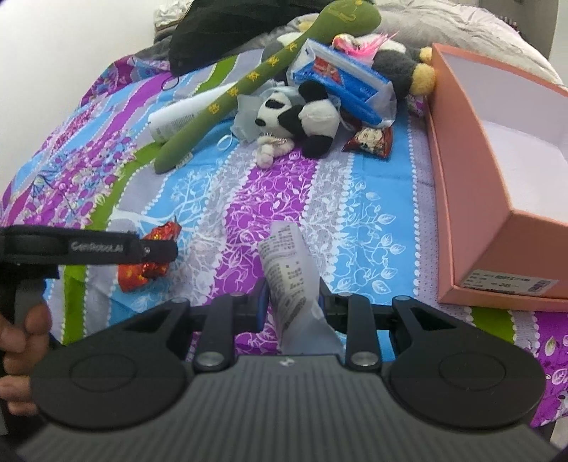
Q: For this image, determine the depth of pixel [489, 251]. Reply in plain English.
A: From where the picture was taken, pixel [489, 251] is about 0.127 metres away.
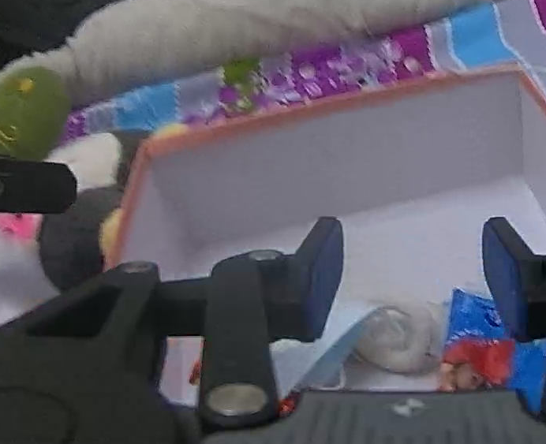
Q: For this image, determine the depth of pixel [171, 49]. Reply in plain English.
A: From where the picture was taken, pixel [171, 49] is about 0.677 metres away.
